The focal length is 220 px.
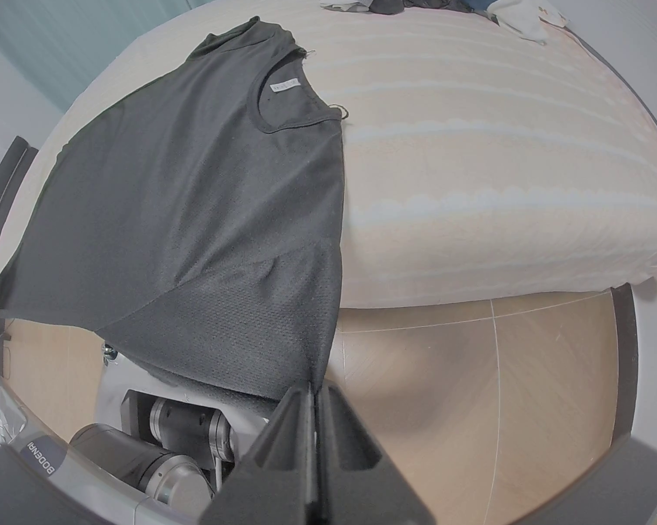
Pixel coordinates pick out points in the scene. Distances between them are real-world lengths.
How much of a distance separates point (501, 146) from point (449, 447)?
626 mm

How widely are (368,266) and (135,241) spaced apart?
217mm

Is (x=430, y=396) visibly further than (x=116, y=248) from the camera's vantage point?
Yes

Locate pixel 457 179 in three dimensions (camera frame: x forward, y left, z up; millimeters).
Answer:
(160, -102, 65)

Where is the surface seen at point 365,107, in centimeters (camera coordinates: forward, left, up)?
(19.1, -3.8, 15.0)

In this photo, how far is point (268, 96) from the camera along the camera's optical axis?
0.21 metres

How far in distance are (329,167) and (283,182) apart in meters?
0.04

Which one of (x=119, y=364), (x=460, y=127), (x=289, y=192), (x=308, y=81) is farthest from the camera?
(x=119, y=364)

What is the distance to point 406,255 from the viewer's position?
0.18m

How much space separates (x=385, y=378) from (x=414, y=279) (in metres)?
0.39

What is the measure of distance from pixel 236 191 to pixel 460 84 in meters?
0.27

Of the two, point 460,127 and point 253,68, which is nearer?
point 460,127

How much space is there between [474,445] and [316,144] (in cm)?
70.9

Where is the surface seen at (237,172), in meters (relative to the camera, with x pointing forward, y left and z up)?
(0.179, 0.078, 0.079)

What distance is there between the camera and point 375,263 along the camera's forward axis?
18.4cm

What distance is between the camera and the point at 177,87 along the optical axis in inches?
9.70

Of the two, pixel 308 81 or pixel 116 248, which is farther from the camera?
pixel 308 81

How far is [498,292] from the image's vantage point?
27.2 cm

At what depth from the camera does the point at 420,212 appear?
0.528ft

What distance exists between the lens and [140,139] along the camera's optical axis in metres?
0.22

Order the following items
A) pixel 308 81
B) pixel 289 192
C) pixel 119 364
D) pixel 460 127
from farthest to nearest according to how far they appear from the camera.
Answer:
pixel 119 364 → pixel 308 81 → pixel 460 127 → pixel 289 192

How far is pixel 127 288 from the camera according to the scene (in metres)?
0.16

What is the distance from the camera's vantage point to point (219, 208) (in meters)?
0.17
